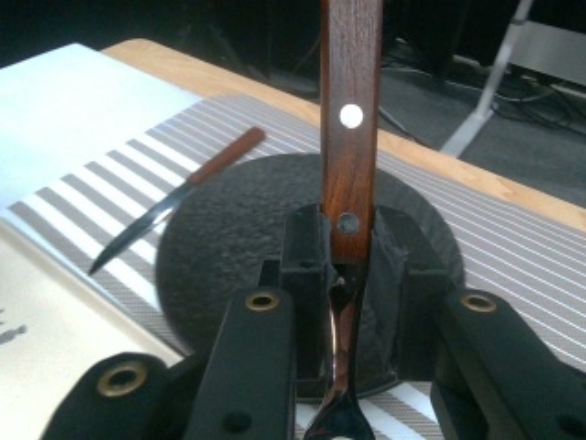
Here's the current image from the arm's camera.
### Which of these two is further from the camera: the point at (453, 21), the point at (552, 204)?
the point at (453, 21)

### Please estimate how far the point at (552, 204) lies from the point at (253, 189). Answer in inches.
approximately 11.2 inches

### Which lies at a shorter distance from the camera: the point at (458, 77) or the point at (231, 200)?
the point at (231, 200)

